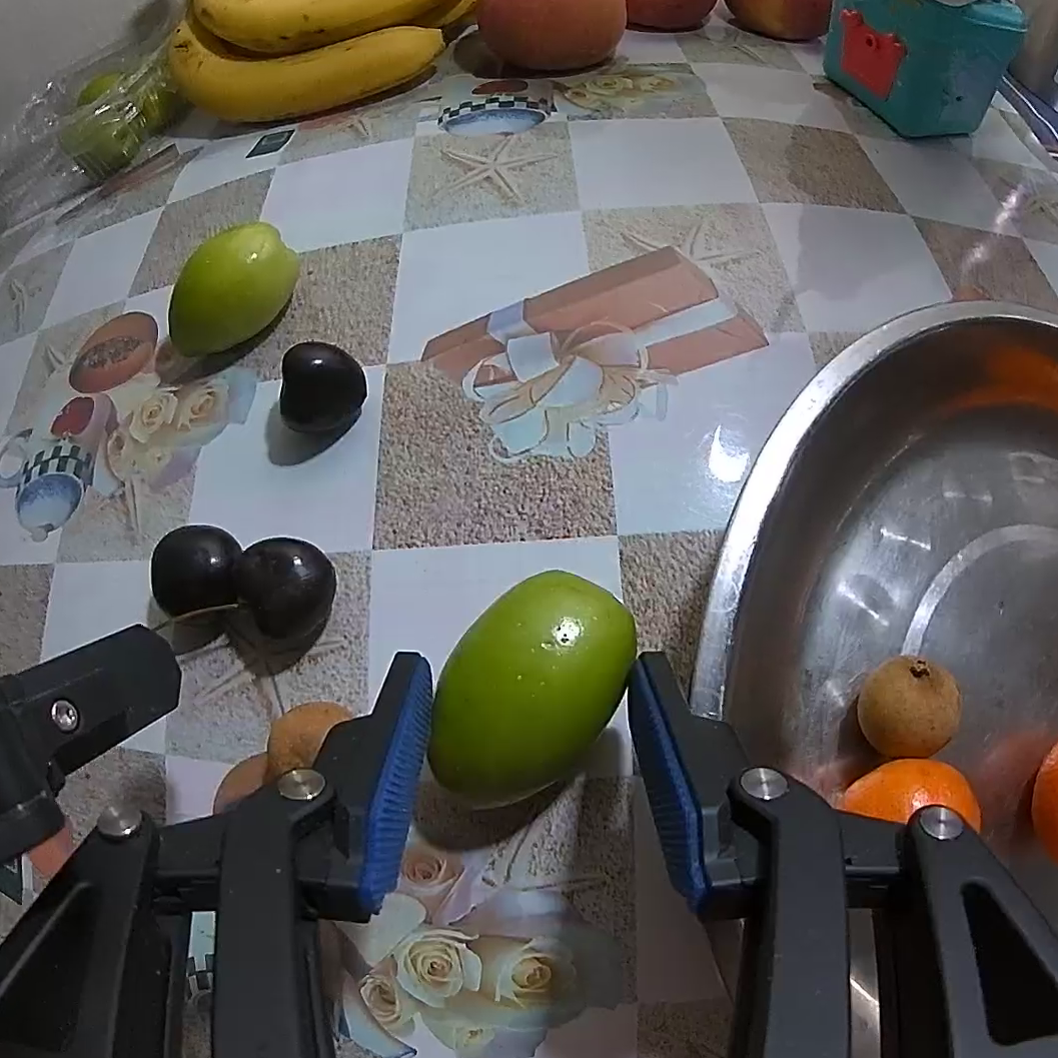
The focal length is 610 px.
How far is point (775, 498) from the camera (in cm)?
12.5
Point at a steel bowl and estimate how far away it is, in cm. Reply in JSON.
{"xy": [738, 584], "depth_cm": 11.9}
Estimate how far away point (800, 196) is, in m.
0.196
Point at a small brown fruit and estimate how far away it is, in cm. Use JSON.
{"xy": [908, 706], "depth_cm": 11.3}
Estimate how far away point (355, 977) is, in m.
0.123
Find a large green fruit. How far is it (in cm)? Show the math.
Pixel: (532, 684)
Endpoints: (451, 652), (604, 729)
Apparent size = sqrt((604 - 451)^2 + (729 - 652)^2) = 171 px
Real size: about 3.5 cm
Distance from the camera = focal length * real size / apparent size = 610 * 3.5 / 171 = 12.5 cm
